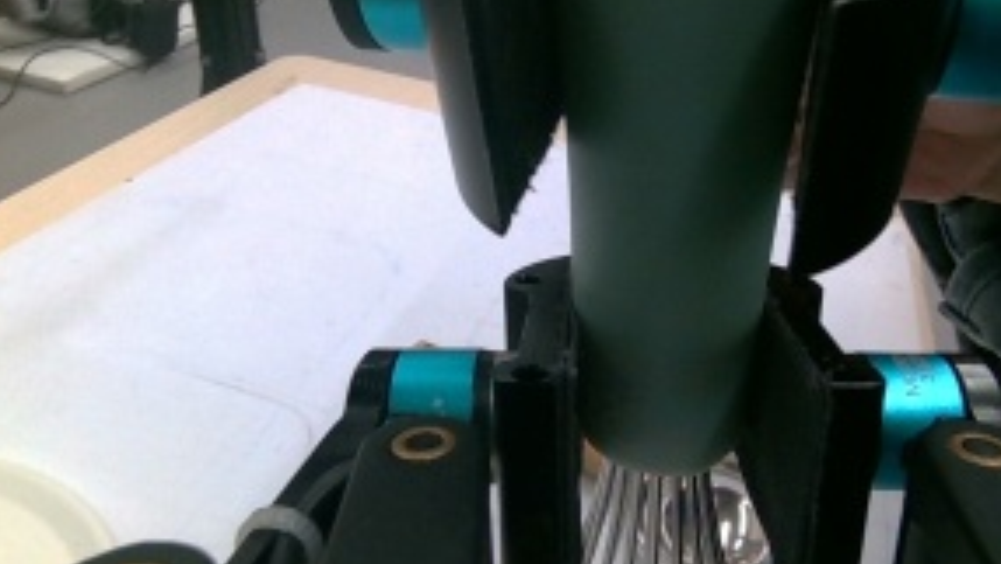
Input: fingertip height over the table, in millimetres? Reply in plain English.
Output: I'd estimate 192 mm.
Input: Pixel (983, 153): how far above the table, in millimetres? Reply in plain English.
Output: Its height is 189 mm.
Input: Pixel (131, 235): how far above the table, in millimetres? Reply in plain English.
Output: It's 0 mm up.
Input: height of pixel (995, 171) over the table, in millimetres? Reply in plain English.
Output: Its height is 182 mm.
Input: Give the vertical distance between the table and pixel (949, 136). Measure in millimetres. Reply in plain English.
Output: Its height is 193 mm.
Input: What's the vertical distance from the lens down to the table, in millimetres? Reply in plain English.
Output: It's 262 mm up.
